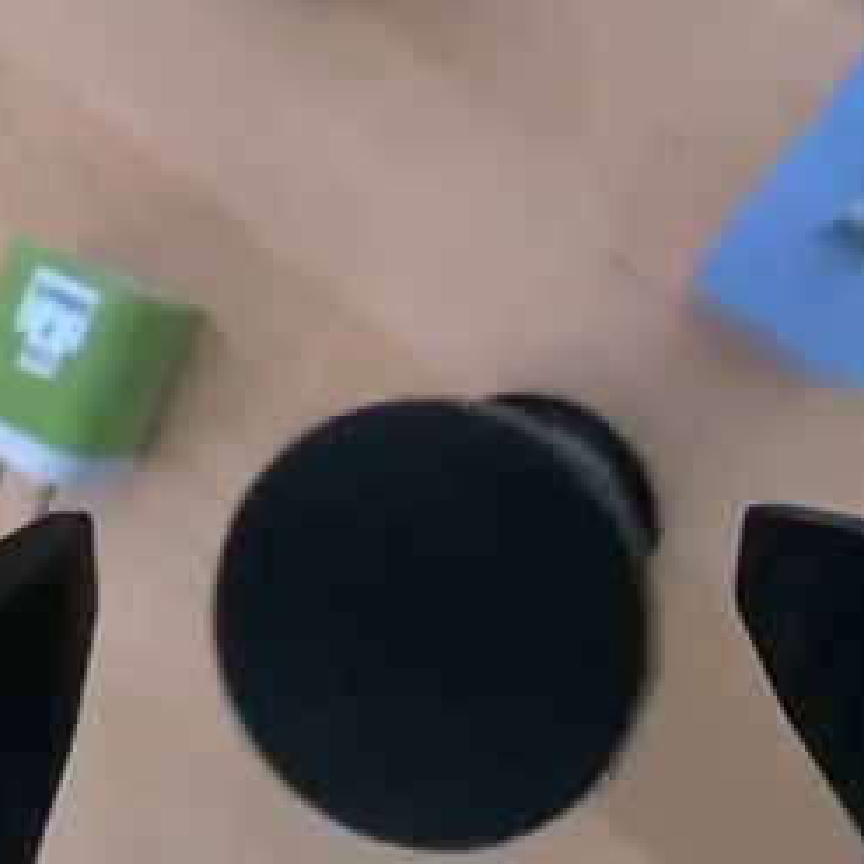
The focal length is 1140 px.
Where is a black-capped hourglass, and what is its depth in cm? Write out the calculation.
Location: (432, 617)
Endpoints: (437, 400), (437, 848)
Size in the image = 848 - 400 = 448 px
Actual size ~ 4.4 cm
Distance from the camera = focal length * actual size / size in the image = 1140 * 4.4 / 448 = 11.2 cm
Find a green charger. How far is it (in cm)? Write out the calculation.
Location: (68, 372)
Endpoints: (17, 475), (110, 271)
Size in the image = sqrt((110 - 17)**2 + (475 - 271)**2) = 224 px
Actual size ~ 4.0 cm
Distance from the camera = focal length * actual size / size in the image = 1140 * 4.0 / 224 = 20.4 cm
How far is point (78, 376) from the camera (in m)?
0.203
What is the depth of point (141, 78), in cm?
23.4
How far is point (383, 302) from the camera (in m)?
0.220
